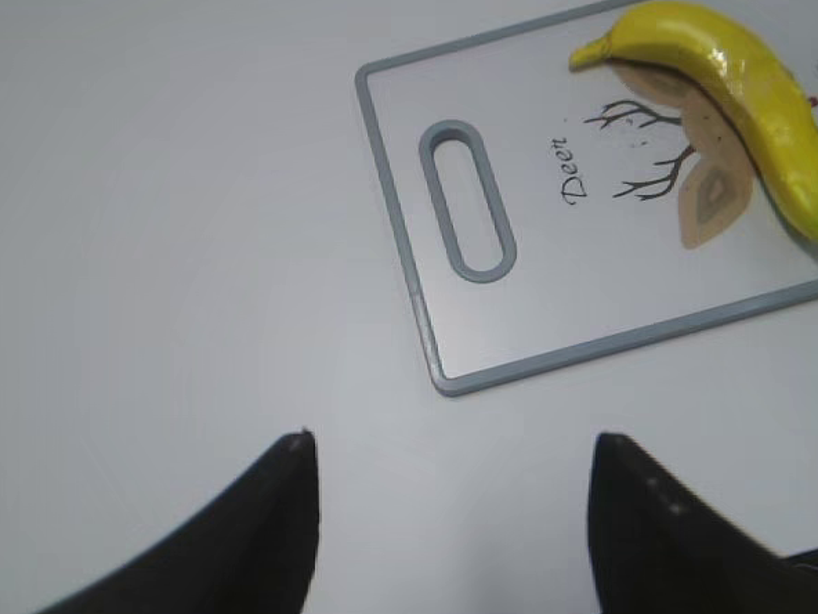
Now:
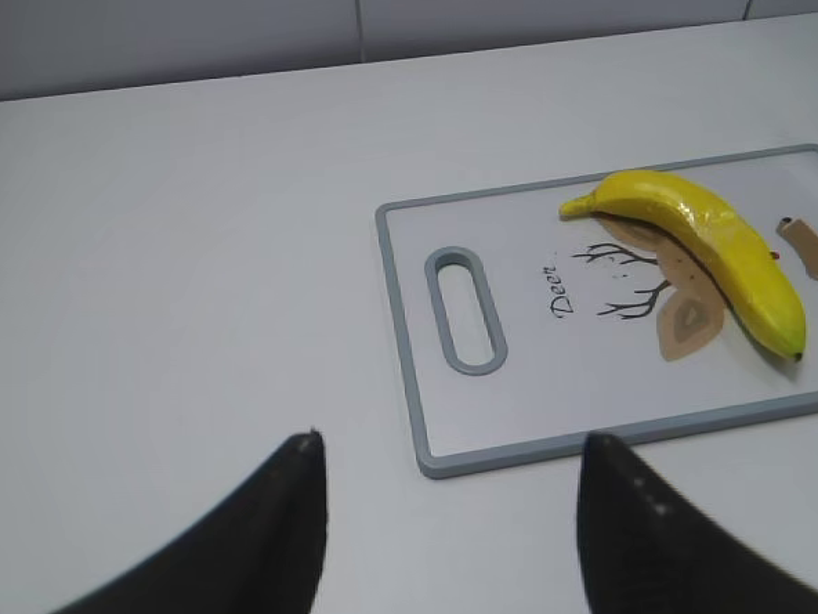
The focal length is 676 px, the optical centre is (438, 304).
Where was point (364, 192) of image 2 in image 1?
[338, 47]
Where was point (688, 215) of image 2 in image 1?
[721, 65]
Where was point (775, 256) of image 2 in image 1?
[815, 103]
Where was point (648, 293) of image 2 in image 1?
[670, 165]
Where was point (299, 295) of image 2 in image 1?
[285, 193]
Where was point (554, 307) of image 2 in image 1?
[566, 192]
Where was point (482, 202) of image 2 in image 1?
[478, 52]
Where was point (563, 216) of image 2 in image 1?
[573, 66]
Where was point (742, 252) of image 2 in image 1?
[780, 115]
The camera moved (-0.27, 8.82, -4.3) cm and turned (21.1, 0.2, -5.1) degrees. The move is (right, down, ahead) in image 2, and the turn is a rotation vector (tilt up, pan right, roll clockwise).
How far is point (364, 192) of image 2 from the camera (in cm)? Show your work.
In image 1: (338, 47)
Lens distortion: small
Without the rotation = (338, 47) rotated by (-21.1, -0.2, 5.1) degrees = (353, 300)
Disparity in y = 300 - 192 = 108 px
Pixels from centre = 300 - 304 = -4 px
Depth = (focal length * move down - pixels from centre * move ahead) / disparity = (676 * 8.82 - (-4) * (-4.3)) / 108 = (5962.32 - 17.2) / 108 = 5945.12 / 108 = 55.0 cm
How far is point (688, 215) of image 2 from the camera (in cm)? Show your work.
In image 1: (721, 65)
Lens distortion: small
Without the rotation = (721, 65) rotated by (-21.1, -0.2, 5.1) degrees = (712, 347)
Disparity in y = 347 - 215 = 132 px
Pixels from centre = 347 - 304 = 43 px
Depth = (focal length * move down - pixels from centre * move ahead) / disparity = (676 * 8.82 - 43 * (-4.3)) / 132 = (5962.32 - (-184.9)) / 132 = 6147.22 / 132 = 46.6 cm
